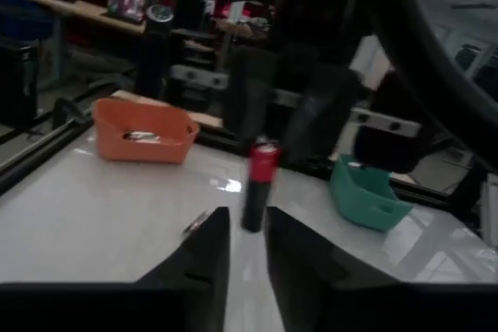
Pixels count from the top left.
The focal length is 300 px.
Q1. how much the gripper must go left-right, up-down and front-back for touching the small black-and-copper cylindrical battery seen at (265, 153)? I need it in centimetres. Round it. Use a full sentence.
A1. From the current fingertip position, the small black-and-copper cylindrical battery is reached by moving 1 cm right, 1 cm up and 4 cm forward.

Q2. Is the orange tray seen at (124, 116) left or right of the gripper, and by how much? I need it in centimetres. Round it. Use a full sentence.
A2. The horizontal offset in the image from the tool tip to the orange tray is 17 cm left.

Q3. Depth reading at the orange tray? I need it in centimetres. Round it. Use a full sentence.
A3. The distance from the camera to the orange tray is 50 cm.

